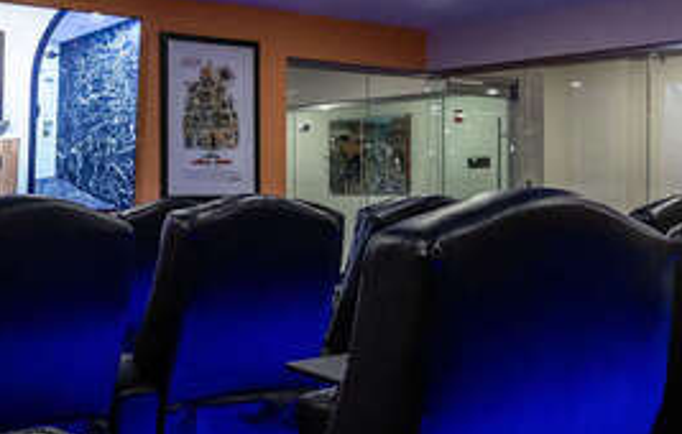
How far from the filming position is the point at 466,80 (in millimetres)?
8485

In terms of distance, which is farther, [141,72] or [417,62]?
[417,62]

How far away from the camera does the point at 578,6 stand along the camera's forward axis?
7597mm

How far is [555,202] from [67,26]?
5.50 m

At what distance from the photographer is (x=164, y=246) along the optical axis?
2.34 meters

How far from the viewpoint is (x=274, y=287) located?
98.1 inches

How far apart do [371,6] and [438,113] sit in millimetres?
1497

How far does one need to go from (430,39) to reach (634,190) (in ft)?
7.33

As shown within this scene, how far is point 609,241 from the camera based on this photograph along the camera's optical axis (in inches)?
47.2

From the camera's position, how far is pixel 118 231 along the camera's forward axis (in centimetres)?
212

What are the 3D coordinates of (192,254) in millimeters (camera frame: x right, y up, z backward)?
(-349, -87, -2296)

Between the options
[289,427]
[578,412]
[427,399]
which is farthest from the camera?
[289,427]

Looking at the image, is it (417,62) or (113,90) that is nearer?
(113,90)

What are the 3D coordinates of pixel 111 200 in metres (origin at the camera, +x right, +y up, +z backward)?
(-1.53, 0.11, -6.43)

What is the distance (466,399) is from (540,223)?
209mm

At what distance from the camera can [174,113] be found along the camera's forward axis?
271 inches

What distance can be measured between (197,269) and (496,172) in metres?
6.37

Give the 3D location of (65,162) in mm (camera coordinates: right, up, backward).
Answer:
(-1772, 353, -6187)

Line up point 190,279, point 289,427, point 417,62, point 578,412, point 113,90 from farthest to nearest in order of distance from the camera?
point 417,62, point 113,90, point 289,427, point 190,279, point 578,412

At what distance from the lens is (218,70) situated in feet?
23.5

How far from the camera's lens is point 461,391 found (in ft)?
3.49

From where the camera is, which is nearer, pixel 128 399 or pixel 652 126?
pixel 128 399

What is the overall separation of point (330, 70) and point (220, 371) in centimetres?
585
